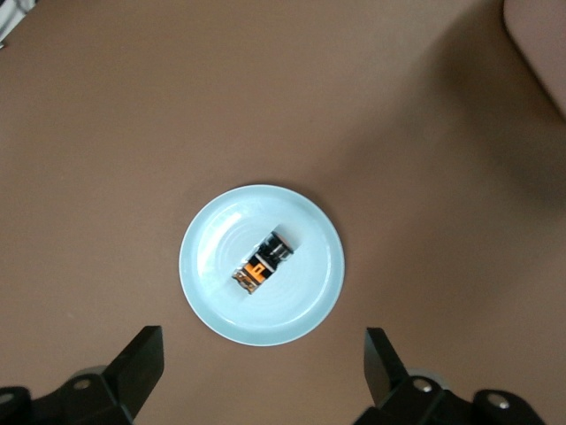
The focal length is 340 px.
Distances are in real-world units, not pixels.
Question: what is distance between the spot at pixel (x=12, y=263) and the spot at pixel (x=1, y=170)
No need to be exact.
Answer: approximately 0.11 m

Question: What's the depth to the spot at pixel (x=12, y=263)? No need to be exact.
Answer: approximately 0.41 m

Question: Compute the depth of the spot at pixel (x=435, y=284) in camera coordinates. No need to be exact.
Answer: approximately 0.41 m

Question: Work out how far the spot at pixel (x=317, y=20) is from the spot at pixel (x=31, y=170). No need to be exact.
Answer: approximately 0.37 m

Question: Please report the distance between the lens and the spot at pixel (x=317, y=20). No need to be exact.
Answer: approximately 0.37 m

Question: Straight-line distance, the spot at pixel (x=157, y=168) to the spot at pixel (x=401, y=52)? No need to be exact.
Answer: approximately 0.30 m

Question: I want to know how far the spot at pixel (x=1, y=170) is from the camera. No need to be exact.
Answer: approximately 0.39 m

